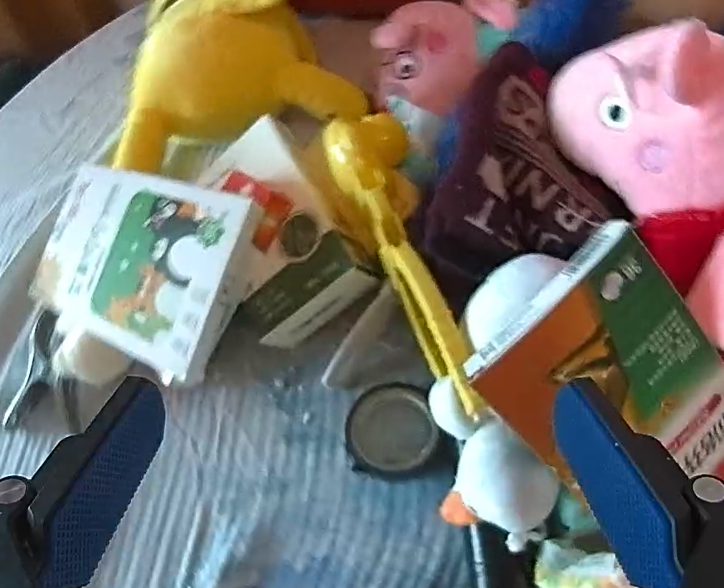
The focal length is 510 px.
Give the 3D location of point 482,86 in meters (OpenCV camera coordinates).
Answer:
(0.060, -0.101, 0.233)

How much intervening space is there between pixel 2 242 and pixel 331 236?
0.352 meters

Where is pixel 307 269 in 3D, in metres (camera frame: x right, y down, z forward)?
(-0.031, -0.013, 0.285)

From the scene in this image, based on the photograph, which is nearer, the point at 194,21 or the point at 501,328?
the point at 501,328

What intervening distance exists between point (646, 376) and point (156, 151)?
13.49 inches

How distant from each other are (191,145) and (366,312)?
20.1 cm

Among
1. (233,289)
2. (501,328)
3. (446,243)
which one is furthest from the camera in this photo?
(233,289)

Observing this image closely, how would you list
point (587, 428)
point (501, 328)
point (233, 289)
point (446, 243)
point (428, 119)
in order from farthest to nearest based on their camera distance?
point (428, 119) > point (233, 289) > point (446, 243) > point (501, 328) > point (587, 428)

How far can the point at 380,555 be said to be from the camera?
9.92 inches

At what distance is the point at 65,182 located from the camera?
0.427 meters

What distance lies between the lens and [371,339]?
29.5 centimetres

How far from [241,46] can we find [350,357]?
231 millimetres

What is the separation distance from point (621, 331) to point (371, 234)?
146mm

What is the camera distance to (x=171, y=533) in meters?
0.267

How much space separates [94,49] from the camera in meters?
0.559

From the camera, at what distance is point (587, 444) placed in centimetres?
9.5

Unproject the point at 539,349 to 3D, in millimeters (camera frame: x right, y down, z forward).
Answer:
(63, 21, 175)

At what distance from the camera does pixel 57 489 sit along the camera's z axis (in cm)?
7.0

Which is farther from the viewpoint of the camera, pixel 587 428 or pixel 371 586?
pixel 371 586

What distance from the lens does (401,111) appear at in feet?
1.092

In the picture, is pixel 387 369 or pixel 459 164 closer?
pixel 459 164

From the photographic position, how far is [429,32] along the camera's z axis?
0.346 m

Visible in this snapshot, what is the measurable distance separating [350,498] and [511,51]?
0.259 meters
